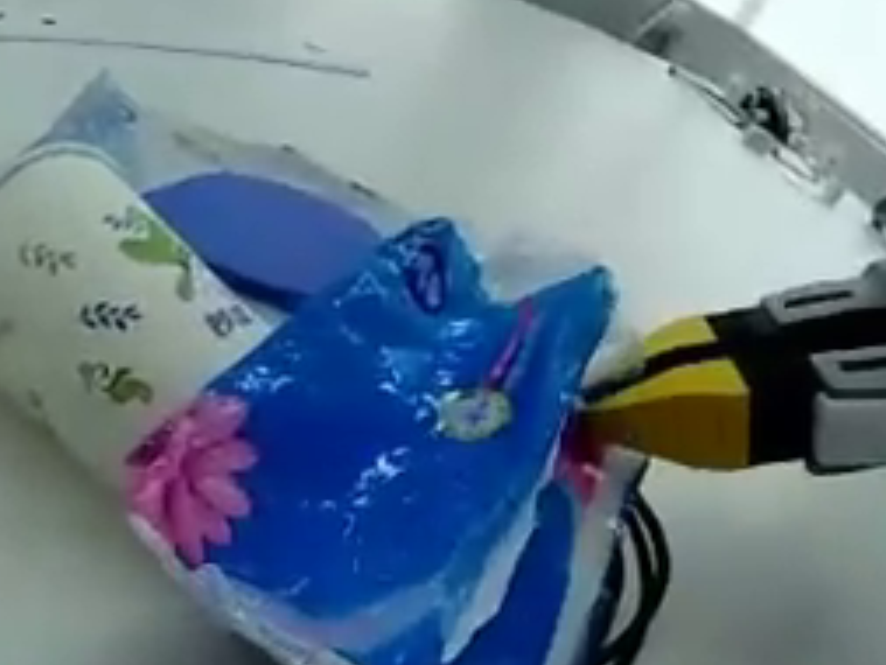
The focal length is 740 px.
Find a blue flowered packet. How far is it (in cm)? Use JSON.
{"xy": [365, 488], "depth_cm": 14.6}
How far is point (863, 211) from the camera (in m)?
1.384
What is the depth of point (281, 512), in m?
0.136
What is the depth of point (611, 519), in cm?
20.5
